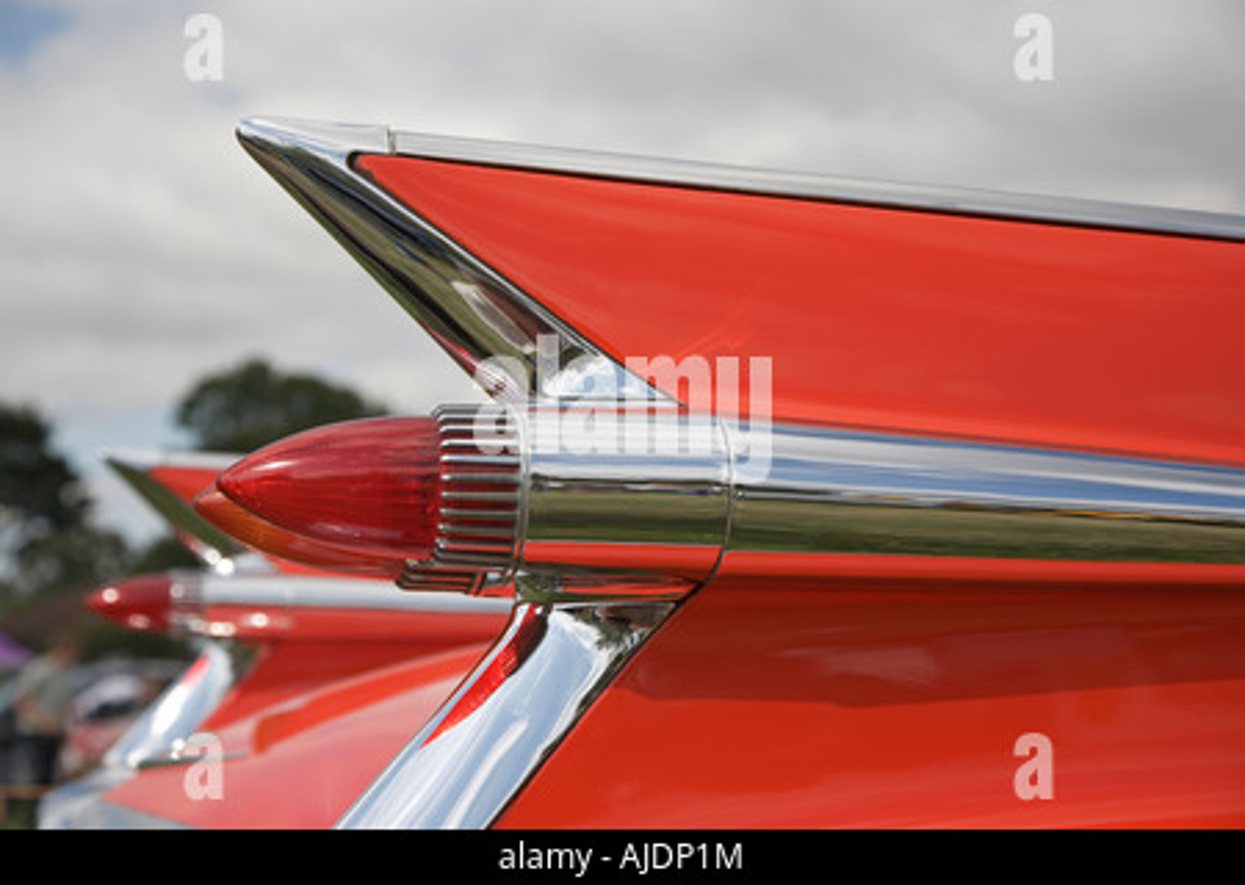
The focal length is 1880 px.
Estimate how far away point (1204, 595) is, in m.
1.162
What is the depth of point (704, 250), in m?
1.140
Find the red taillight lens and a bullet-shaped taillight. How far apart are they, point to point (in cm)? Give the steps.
Red taillight lens: pixel (349, 488), depth ~ 104.2 cm
Bullet-shaped taillight: pixel (485, 501), depth ~ 103.4 cm
Offset in the image plane ~ 7.6 cm
Depth offset = 104.2 - 103.4 = 0.8 cm
Distance = sqrt(offset in the image plane**2 + depth offset**2) = sqrt(7.6**2 + 0.8**2) = 7.6 cm
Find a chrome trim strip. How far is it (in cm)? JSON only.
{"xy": [432, 269], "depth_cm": 109.1}
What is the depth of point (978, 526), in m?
1.091
